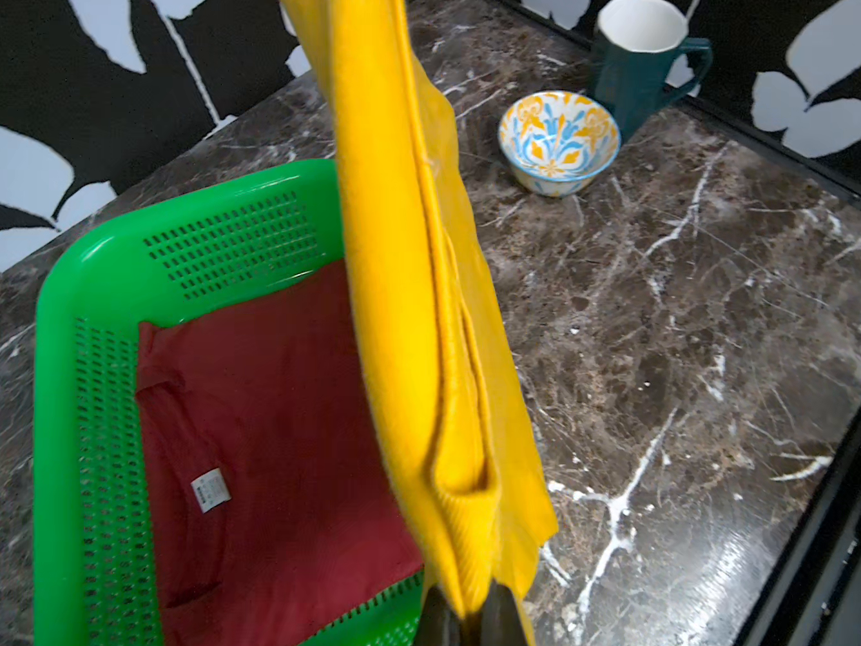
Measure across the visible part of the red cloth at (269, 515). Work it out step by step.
Actual span ≈ 27.1 cm
Edges: (215, 311), (302, 640)
Span in pixels = √((302 - 215)² + (640 - 311)²) = 340 px
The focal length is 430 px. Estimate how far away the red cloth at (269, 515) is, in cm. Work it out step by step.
Distance = focal length · actual span / span in pixels = 430 · 27.1 / 340 = 34.3 cm
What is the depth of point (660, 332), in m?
0.417
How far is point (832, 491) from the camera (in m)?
0.358
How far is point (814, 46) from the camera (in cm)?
47.0
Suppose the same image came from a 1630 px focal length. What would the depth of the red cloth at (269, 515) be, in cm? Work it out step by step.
Distance = focal length · actual span / span in pixels = 1630 · 27.1 / 340 = 129.9 cm
